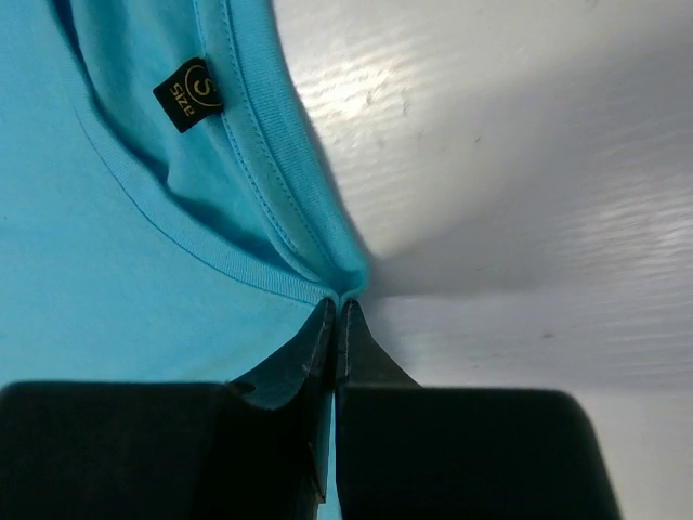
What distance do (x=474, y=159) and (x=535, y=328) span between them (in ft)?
0.205

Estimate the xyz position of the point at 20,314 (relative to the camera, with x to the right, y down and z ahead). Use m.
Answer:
(-0.179, 0.031, 0.223)

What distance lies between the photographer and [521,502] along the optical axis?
2.8 cm

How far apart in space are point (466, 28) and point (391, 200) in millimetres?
53

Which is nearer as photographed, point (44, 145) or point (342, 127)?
point (342, 127)

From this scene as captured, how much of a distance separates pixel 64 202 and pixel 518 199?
7.01 inches

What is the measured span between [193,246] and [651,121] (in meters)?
0.155

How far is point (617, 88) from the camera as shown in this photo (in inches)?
4.26

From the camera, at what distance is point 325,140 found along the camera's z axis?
13.6 centimetres

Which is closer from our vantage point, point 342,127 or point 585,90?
point 585,90

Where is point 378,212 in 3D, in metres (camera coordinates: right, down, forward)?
(0.007, -0.015, 0.142)

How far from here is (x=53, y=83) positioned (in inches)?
5.96

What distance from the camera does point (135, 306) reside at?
0.635 feet

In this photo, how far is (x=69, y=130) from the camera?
15.9cm

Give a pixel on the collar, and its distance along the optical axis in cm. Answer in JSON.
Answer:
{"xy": [261, 142], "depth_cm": 13.8}

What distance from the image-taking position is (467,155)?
12.6cm

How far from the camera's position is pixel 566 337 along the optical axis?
143 millimetres

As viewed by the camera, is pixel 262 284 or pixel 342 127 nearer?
pixel 342 127
